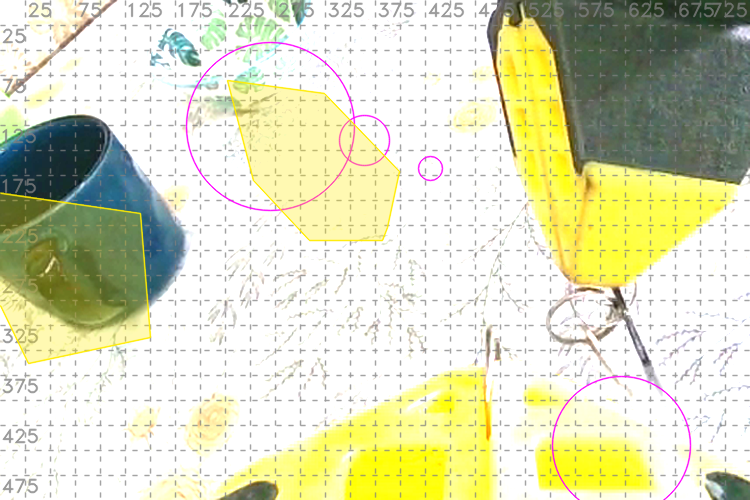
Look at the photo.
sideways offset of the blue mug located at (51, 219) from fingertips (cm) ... left: 20.1
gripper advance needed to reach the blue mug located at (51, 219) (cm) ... 19.8
